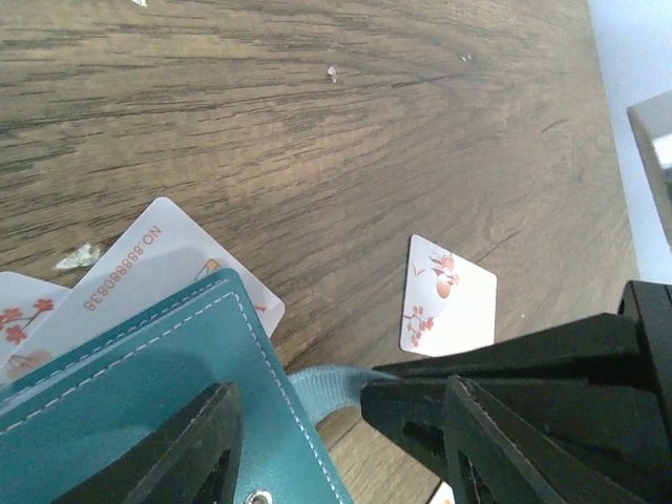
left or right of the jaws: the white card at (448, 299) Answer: right
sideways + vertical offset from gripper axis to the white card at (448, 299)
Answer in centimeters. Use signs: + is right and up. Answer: (5.5, -3.8)
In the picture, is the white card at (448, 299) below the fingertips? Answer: no
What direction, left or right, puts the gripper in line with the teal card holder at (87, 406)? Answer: left
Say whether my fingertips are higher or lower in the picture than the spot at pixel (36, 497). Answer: higher
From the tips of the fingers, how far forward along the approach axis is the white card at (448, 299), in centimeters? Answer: 11.0
